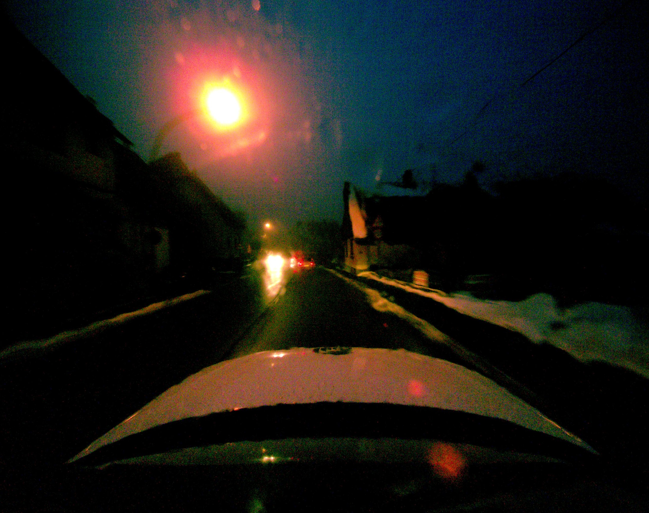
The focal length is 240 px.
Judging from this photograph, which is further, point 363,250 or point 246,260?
point 246,260

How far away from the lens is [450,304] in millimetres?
6603

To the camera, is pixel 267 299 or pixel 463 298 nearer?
pixel 463 298

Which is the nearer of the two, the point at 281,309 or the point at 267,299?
the point at 281,309

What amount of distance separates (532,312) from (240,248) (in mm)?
22001

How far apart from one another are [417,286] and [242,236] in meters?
18.6

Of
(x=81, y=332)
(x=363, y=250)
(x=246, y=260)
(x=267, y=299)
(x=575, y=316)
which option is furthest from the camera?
(x=246, y=260)

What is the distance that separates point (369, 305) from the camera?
23.8ft

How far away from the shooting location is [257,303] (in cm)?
784

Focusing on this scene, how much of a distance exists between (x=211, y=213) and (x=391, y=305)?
70.0 feet

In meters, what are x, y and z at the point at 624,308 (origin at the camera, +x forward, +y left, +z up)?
(6.84, -8.33, -1.49)

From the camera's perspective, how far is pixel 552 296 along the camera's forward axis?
726cm

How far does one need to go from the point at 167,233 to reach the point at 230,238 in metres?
8.82

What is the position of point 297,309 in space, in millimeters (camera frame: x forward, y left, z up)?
(7083, 929, -1580)

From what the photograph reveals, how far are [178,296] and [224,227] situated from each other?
1495 centimetres

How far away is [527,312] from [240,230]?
72.6 feet

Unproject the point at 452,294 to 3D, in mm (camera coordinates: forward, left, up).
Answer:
(7145, -3617, -1149)

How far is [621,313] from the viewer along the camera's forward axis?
6.53 m

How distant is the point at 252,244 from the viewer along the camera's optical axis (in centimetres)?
2372

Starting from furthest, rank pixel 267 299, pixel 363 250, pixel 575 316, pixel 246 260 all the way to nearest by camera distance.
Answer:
pixel 246 260 → pixel 363 250 → pixel 267 299 → pixel 575 316

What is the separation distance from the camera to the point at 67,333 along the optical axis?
520 cm

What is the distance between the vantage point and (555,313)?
241 inches

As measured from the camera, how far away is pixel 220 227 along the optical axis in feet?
74.5
